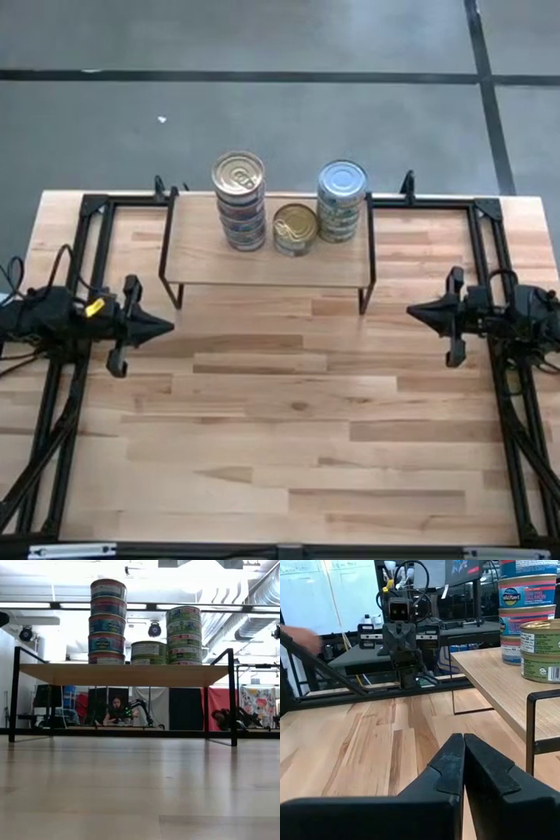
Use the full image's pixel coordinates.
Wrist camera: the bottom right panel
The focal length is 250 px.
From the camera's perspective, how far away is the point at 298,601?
3400mm

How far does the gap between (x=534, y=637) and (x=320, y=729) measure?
513mm

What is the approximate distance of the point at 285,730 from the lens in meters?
0.631

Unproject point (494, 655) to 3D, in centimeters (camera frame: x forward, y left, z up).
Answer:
(46.1, -13.9, 8.2)

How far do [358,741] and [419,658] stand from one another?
0.305 m

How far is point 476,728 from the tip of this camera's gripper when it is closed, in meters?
0.426

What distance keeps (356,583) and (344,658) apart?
8.486 ft

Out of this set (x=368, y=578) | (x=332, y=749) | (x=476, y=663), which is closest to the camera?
(x=476, y=663)

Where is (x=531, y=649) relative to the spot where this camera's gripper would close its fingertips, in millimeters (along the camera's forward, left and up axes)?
(179, -111, 79)

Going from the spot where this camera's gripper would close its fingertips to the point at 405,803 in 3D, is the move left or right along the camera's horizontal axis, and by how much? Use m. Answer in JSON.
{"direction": "left", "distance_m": 0.022}

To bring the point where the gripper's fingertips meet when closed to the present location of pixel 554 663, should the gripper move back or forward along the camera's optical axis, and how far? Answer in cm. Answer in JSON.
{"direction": "forward", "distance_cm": 16.5}

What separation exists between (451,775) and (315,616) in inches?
151.27

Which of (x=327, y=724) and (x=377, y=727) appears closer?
(x=377, y=727)

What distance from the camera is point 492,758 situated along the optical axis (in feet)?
0.254

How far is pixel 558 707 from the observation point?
217 mm

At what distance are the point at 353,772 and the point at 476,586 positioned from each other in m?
1.089

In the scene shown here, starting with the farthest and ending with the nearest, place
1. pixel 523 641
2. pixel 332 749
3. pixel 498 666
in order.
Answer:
1. pixel 332 749
2. pixel 498 666
3. pixel 523 641

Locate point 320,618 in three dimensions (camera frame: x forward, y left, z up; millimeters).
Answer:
(3475, 1321, 1093)

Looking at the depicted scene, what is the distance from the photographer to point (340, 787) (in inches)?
15.45

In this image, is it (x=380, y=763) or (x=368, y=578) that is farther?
(x=368, y=578)

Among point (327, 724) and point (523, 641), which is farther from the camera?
point (327, 724)

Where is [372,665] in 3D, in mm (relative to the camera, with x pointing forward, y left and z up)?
(1076, 194, 145)

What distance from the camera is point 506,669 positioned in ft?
1.191

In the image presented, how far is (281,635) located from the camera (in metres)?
0.689

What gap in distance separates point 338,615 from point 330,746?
3.310 m

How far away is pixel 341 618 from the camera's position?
347.9 cm

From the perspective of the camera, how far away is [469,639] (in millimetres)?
1030
